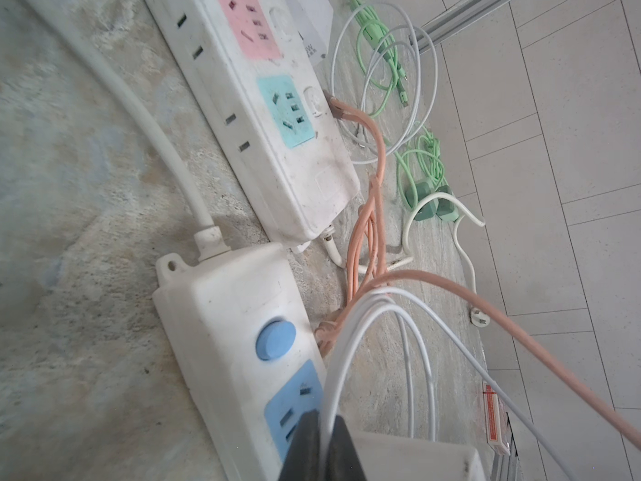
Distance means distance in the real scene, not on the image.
Q1. dist the spot at pixel column 567, row 158 to the spot at pixel column 565, row 47?
A1. ~17.4 cm

Q2. Camera-to-spot at pixel column 326, row 435 range?
A2. ~8.0 cm

Q3. Distance of the spot at pixel column 567, row 158 from camera < 100 cm? Yes or no?
A3. Yes

Q4. Estimate how far from the lens the spot at pixel column 327, row 28 is.
A4. ~24.3 cm

Q5. What's the straight distance from the spot at pixel column 326, row 435 over to the spot at pixel column 286, row 136?
A5. ~12.7 cm

Q6. the depth at the spot at pixel column 159, row 126?
A6. ~13.6 cm

